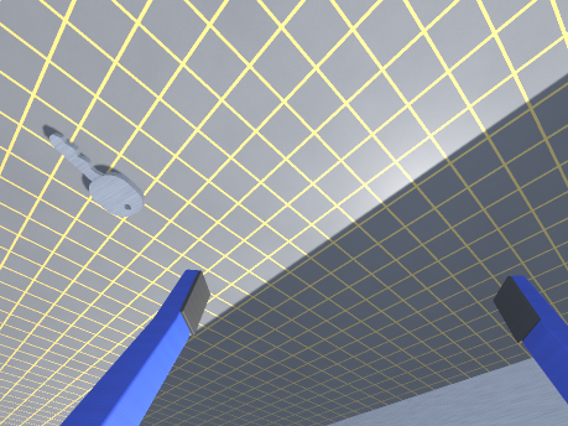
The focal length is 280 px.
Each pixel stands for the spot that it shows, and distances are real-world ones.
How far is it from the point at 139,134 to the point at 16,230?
0.384 feet

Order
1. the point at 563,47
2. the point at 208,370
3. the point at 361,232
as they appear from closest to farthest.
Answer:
the point at 563,47
the point at 361,232
the point at 208,370

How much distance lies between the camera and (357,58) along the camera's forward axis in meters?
0.11

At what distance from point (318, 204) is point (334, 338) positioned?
0.465 ft

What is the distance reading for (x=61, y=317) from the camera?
0.25 m

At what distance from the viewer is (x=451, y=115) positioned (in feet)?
0.40

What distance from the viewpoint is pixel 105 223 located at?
0.18 metres

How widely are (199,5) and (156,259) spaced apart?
0.494 feet

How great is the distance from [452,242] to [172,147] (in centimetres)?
17.1

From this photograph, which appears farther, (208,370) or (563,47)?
(208,370)

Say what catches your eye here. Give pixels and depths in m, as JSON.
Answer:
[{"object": "key", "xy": [103, 185], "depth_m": 0.160}]

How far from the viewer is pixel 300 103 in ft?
0.41

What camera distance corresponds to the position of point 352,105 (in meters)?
0.12

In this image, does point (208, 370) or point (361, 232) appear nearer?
point (361, 232)

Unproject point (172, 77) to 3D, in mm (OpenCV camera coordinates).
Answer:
(-47, -59, 126)

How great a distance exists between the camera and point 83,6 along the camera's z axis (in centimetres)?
11.5

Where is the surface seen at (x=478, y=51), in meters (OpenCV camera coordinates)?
(0.081, -0.066, 0.105)

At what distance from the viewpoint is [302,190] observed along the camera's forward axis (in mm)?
153
